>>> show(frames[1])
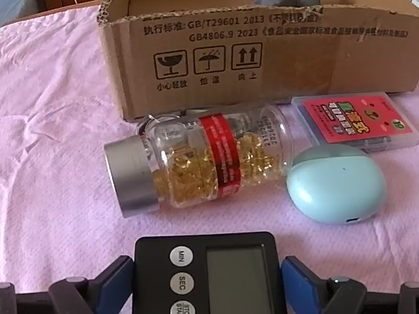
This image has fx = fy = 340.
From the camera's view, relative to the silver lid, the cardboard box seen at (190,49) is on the right.
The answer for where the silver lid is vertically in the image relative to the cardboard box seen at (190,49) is down.
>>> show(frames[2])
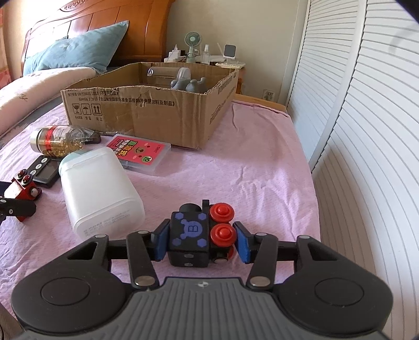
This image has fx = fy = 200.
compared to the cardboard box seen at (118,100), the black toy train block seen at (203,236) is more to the right in this shot.
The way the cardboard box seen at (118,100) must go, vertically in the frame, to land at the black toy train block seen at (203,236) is down.
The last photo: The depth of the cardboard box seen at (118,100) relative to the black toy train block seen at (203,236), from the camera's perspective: farther.
